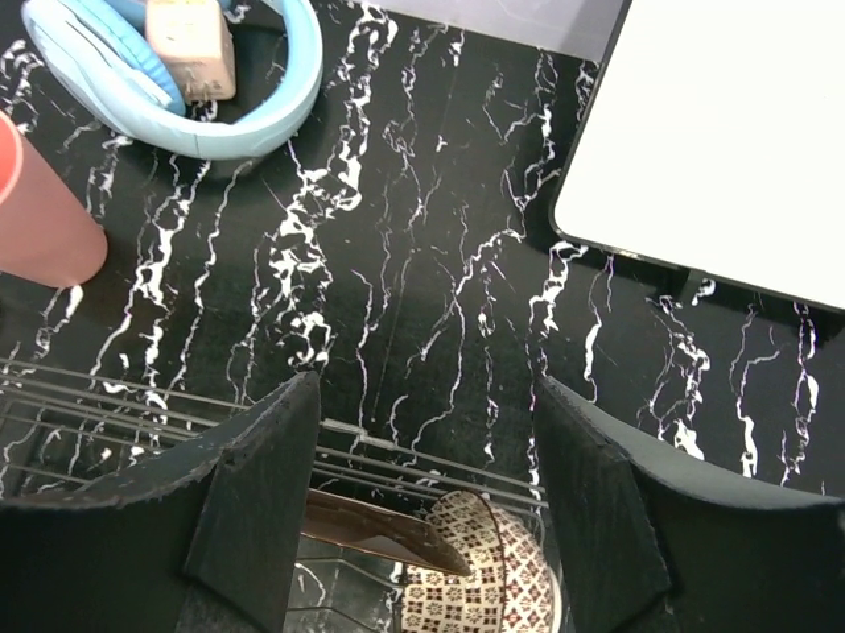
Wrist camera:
(1) fingertips—the dish rack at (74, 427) distance? Give it in centimeters.
Solution: 34.1 cm from the fingertips.
(2) how far the salmon-pink plastic cup from gripper fingers
Give it in centimeters.
Solution: Roughly 31.9 cm.
